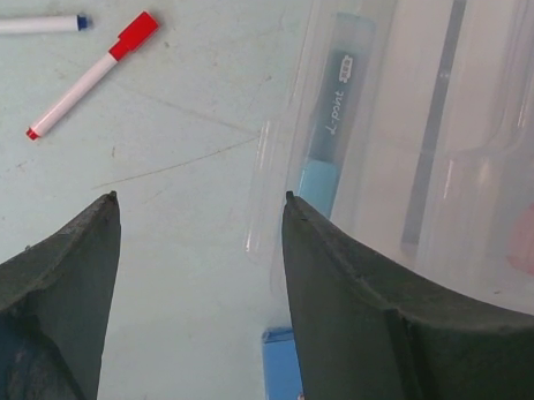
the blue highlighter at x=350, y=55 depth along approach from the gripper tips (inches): 4.1
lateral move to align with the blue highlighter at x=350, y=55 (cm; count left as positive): -7.1
